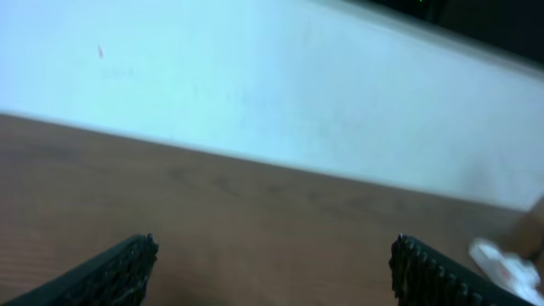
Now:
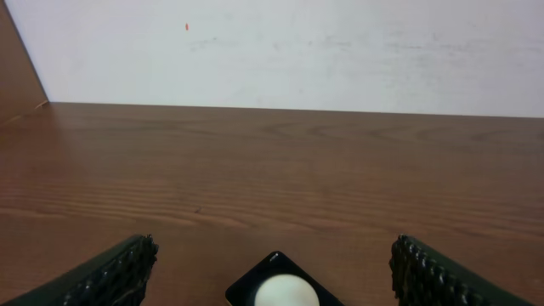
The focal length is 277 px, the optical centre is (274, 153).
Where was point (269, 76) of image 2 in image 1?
[182, 113]
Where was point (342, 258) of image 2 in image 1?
out of view
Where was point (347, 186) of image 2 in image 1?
[233, 245]
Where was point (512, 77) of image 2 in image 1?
[385, 151]
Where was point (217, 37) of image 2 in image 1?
[132, 66]
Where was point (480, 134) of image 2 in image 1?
[355, 196]
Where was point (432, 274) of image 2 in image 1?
on the gripper
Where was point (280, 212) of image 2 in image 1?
[163, 273]
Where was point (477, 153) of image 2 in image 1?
[347, 216]
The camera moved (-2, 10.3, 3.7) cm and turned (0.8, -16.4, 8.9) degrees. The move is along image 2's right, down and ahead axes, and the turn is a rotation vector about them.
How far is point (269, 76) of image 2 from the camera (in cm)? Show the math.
In image 1: (182, 113)
Lens distortion: small
Corrected for the turn = (182, 113) rotated by (-0.8, 16.4, -8.9) degrees = (260, 127)
Shift in y = 127 - 76 = 51 px
Pixels from centre = 127 - 153 = -26 px
Depth = (focal length * move down - pixels from centre * move ahead) / shift = (277 * 10.3 - (-26) * 3.7) / 51 = (2853.1 - (-96.2)) / 51 = 2949.3 / 51 = 57.8 cm
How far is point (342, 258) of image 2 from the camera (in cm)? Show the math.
In image 1: out of view, so can't triangulate
Depth by eye ~ 28.6 cm
